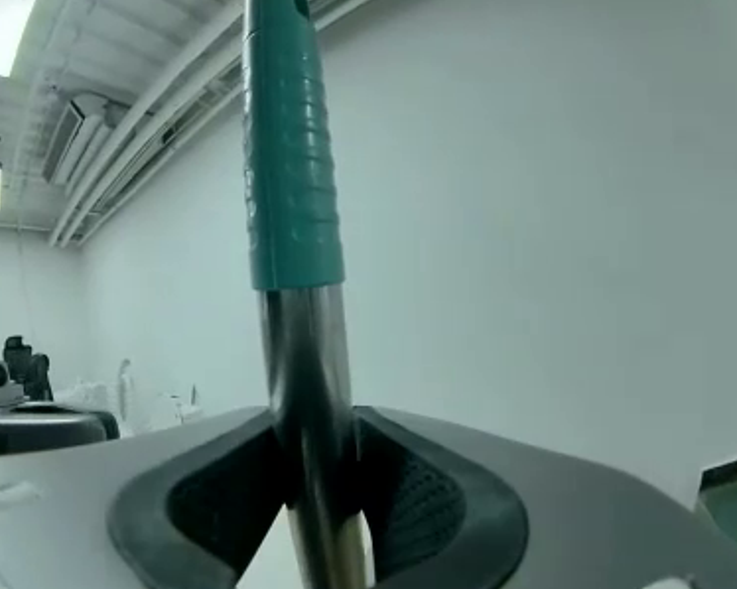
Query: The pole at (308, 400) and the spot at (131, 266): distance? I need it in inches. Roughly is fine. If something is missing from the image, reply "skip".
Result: 113
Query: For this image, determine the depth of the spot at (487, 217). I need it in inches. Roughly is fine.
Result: 38
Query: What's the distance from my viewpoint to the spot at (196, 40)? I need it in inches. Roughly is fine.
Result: 36
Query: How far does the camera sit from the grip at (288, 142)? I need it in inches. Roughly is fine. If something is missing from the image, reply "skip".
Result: 3
